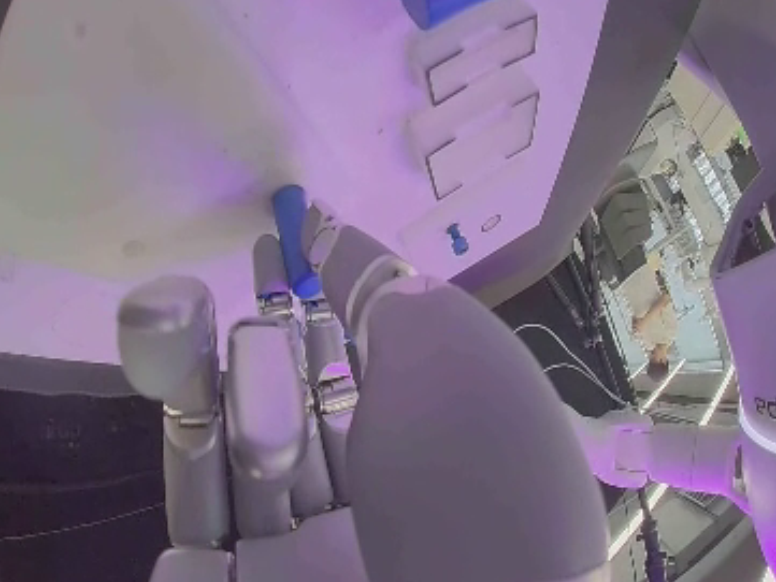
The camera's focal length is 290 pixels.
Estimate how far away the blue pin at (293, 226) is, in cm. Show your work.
Real size ≈ 5.0 cm
Opposite edges: (286, 185), (306, 302)
Apparent size = sqrt((306 - 286)^2 + (302 - 185)^2) = 119 px
Depth = focal length * real size / apparent size = 290 * 5.0 / 119 = 12.2 cm
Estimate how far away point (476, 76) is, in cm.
10.8
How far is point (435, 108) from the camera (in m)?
0.117
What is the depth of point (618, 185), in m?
1.443
